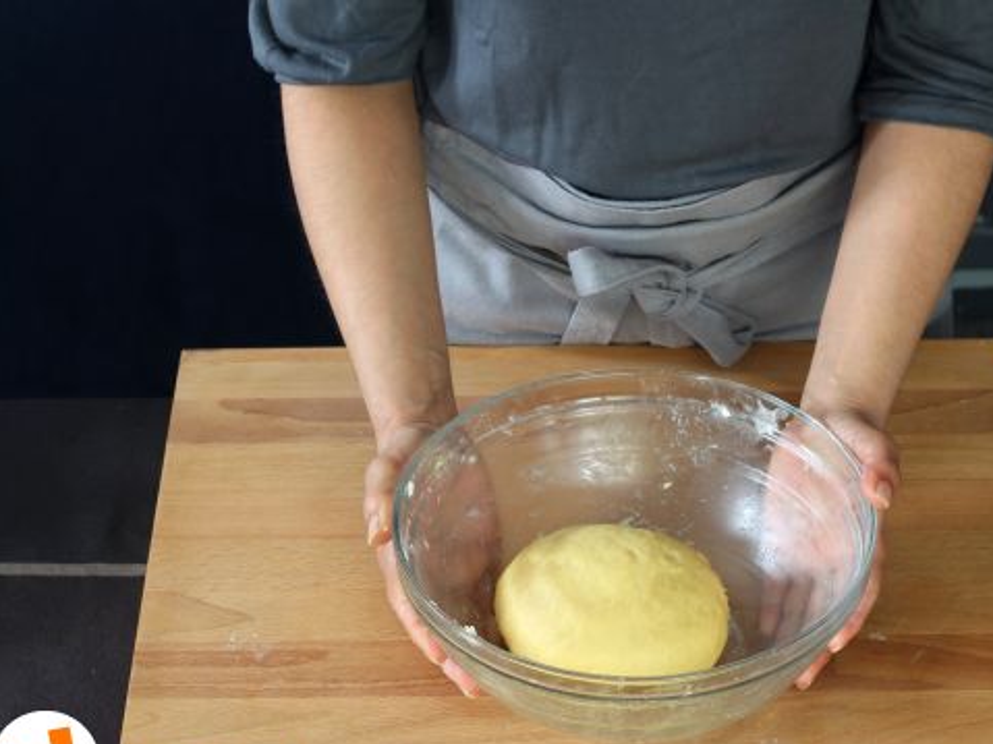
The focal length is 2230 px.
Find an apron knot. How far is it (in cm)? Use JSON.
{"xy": [658, 303], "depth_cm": 144.0}
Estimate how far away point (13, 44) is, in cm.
191.0
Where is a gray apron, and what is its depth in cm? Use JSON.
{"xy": [629, 255], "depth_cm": 145.2}
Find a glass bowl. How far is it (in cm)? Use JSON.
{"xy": [639, 481], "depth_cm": 132.3}
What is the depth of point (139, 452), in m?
1.932
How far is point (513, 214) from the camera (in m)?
1.451
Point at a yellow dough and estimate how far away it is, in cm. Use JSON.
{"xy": [612, 604], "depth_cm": 120.6}
